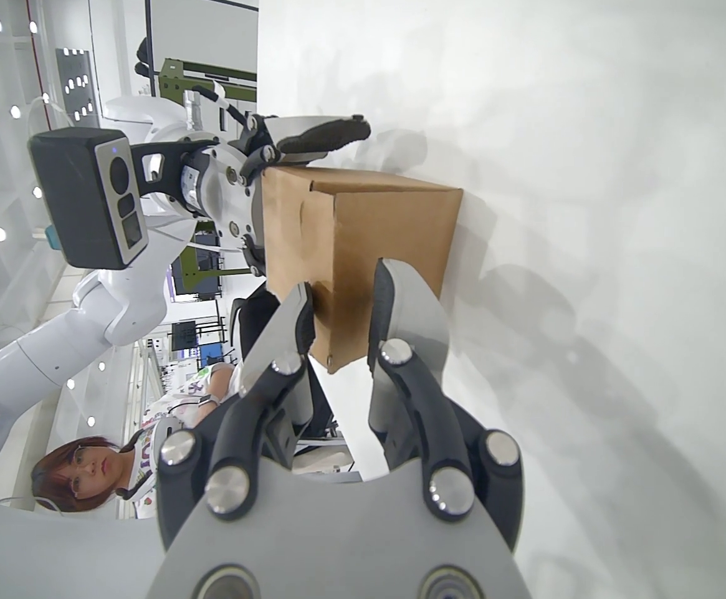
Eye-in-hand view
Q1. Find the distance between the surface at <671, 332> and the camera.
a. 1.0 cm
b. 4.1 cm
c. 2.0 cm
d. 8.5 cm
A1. d

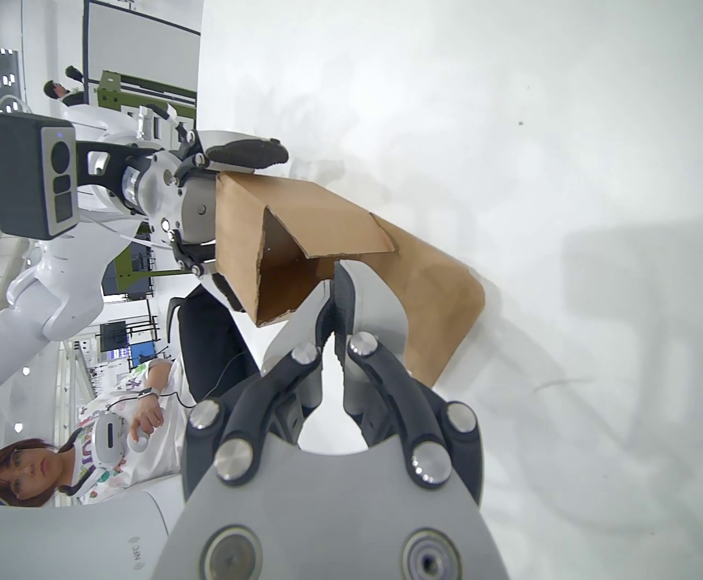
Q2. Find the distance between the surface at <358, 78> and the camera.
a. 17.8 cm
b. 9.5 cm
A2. a

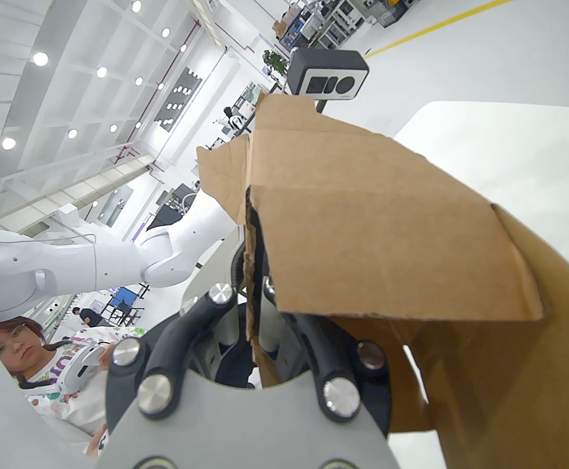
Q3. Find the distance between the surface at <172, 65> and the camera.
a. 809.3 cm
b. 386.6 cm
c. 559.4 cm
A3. c

